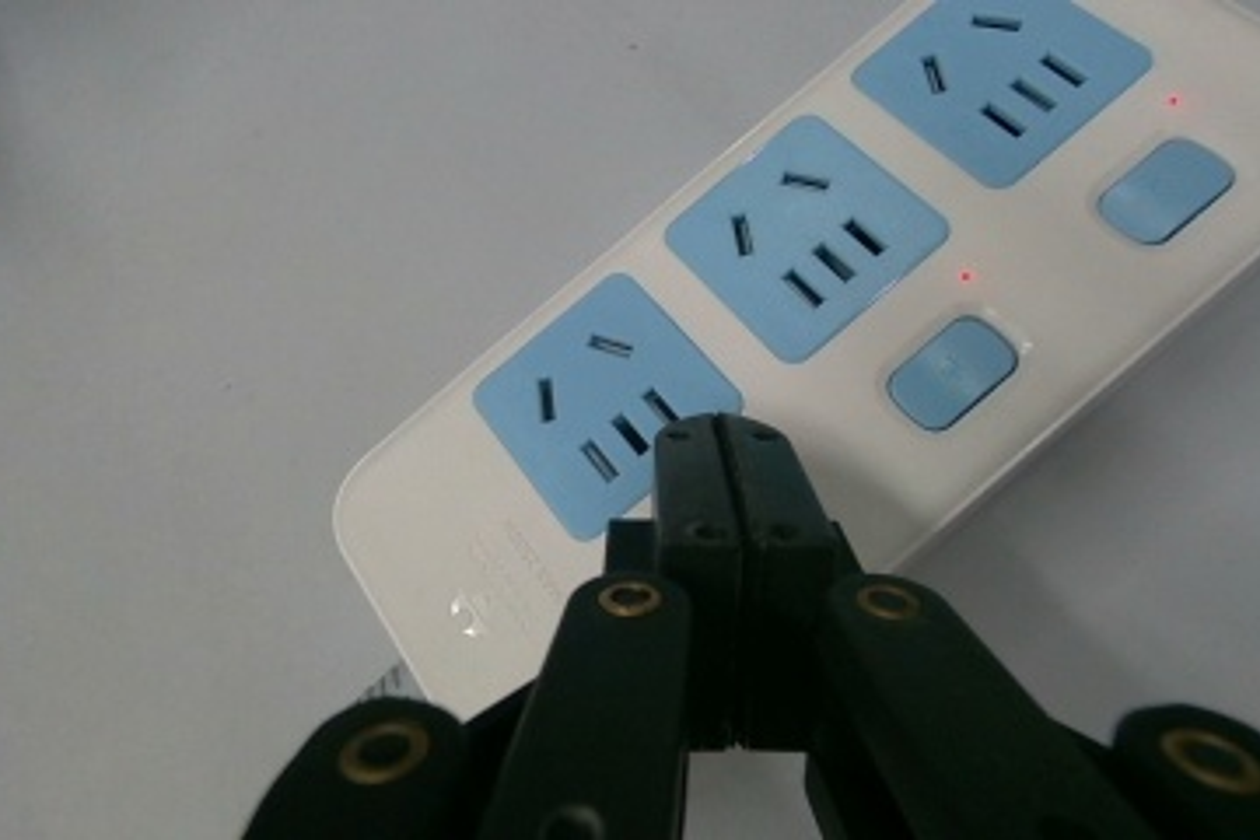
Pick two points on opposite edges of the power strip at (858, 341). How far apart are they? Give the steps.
Physical span ≈ 6.9 cm
Opposite edges: (709, 165), (984, 491)
Apparent span = √((984 - 709)² + (491 - 165)²) = 426 px
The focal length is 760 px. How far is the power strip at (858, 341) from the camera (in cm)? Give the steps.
Distance = focal length × physical span / apparent span = 760 × 6.9 / 426 = 12.3 cm
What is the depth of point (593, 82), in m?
0.180
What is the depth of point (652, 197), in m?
0.166
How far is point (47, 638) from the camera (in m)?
0.172
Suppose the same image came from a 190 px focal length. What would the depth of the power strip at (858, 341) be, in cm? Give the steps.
Distance = focal length × physical span / apparent span = 190 × 6.9 / 426 = 3.1 cm
